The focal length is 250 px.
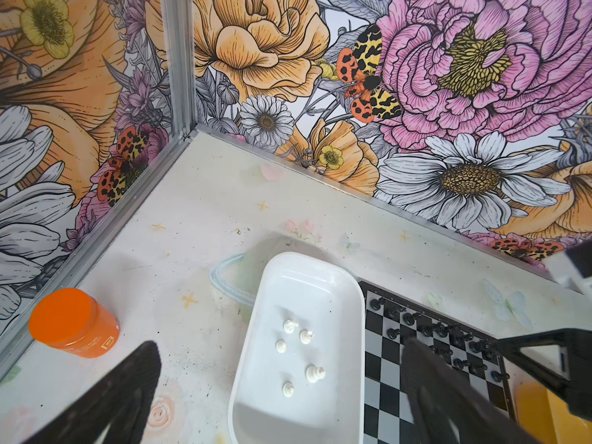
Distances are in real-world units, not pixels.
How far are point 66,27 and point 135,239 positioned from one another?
27.4 centimetres

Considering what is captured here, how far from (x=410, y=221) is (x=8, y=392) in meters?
0.720

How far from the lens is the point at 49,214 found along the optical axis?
0.337m

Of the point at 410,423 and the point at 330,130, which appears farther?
the point at 330,130

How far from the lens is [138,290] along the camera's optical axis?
0.371 m

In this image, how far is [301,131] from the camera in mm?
562

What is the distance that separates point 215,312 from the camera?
0.388 m

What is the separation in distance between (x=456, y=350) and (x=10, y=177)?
0.686 m

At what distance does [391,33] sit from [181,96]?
0.431m

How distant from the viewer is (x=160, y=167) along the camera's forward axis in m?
0.513

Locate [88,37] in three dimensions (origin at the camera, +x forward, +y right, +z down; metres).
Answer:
(0.297, -0.264, -0.219)

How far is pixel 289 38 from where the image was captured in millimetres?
431

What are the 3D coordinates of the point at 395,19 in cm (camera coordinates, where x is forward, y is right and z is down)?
(38.0, 15.0, -28.8)

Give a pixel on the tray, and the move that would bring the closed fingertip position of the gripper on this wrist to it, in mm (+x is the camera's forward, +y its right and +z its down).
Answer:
(299, 259), offset (314, 11, 9)

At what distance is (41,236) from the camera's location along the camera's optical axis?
0.338m

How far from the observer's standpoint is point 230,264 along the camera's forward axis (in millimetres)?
433

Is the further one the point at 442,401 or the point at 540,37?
the point at 540,37
